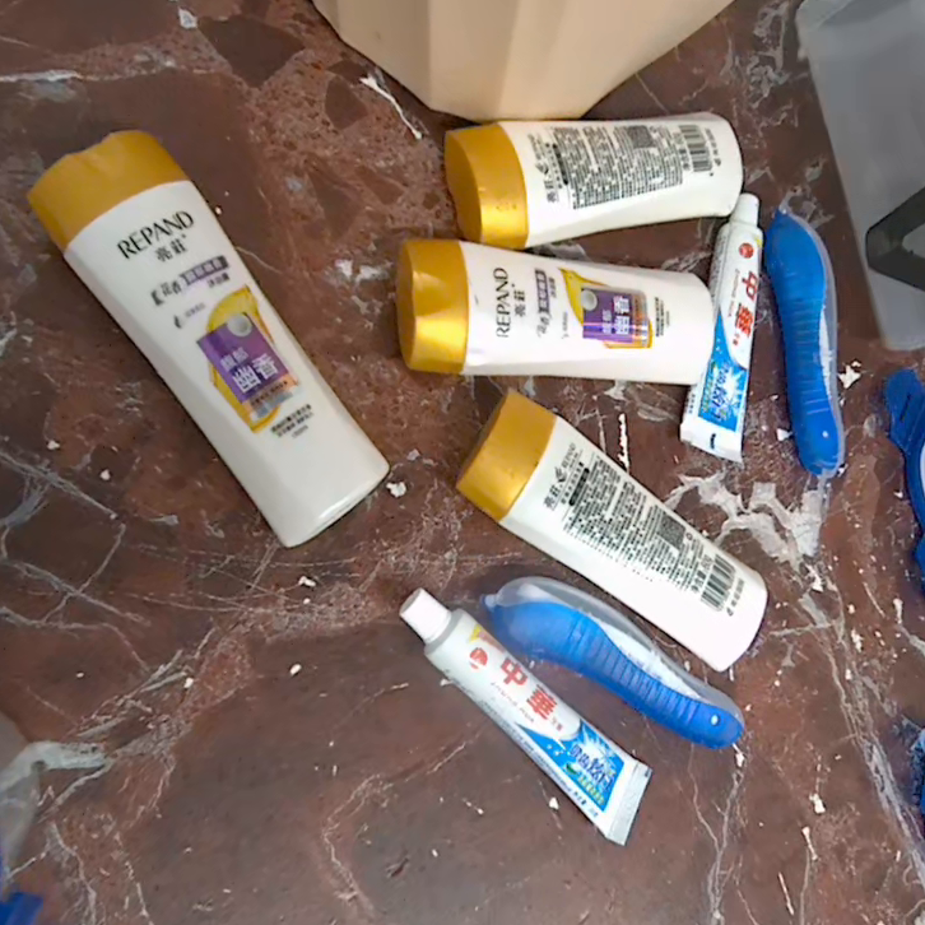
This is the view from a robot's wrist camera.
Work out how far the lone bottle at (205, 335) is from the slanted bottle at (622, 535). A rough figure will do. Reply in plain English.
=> The lone bottle at (205, 335) and the slanted bottle at (622, 535) are 6 inches apart.
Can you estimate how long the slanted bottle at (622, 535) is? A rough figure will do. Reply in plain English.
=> Judging from the image, the slanted bottle at (622, 535) is about 5 inches long.
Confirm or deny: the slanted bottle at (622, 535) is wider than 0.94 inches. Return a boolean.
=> true
